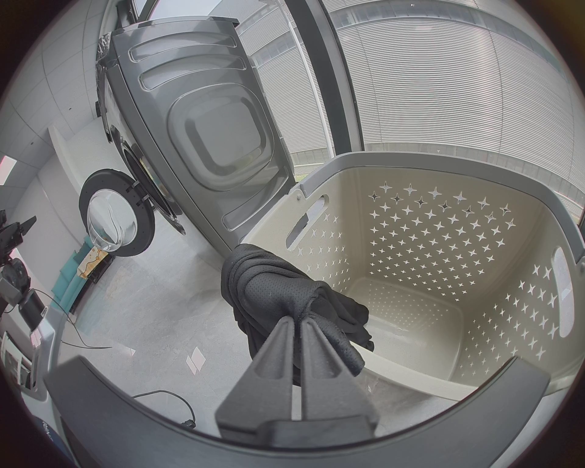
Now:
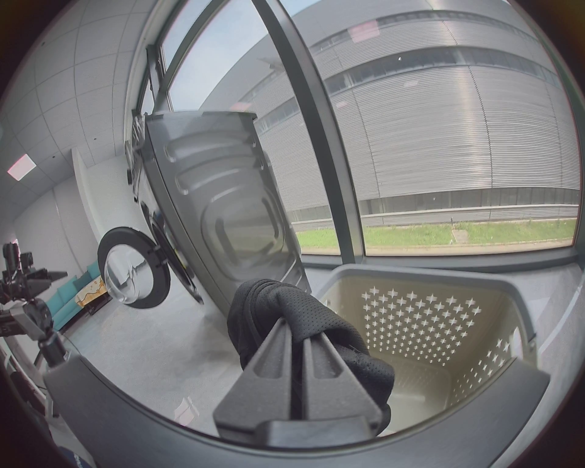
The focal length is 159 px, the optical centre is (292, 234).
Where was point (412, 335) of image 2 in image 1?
[428, 255]
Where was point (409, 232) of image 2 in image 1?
hidden
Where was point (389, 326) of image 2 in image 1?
[401, 242]
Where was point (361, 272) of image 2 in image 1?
[369, 159]
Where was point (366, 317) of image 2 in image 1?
[373, 229]
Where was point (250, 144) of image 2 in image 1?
[229, 45]
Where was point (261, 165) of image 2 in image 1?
[242, 66]
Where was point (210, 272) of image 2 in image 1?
[179, 179]
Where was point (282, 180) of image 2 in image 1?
[272, 97]
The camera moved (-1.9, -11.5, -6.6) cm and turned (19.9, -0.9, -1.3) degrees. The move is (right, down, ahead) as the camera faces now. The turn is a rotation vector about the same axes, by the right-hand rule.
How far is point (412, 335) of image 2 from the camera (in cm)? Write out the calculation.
Match in image 1: (428, 255)
Lens distortion: too large to triangulate
Depth by eye ≈ 29.1 cm
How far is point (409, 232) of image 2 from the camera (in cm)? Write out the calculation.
Match in image 1: hidden, so can't triangulate
Depth by eye ≈ 62.8 cm
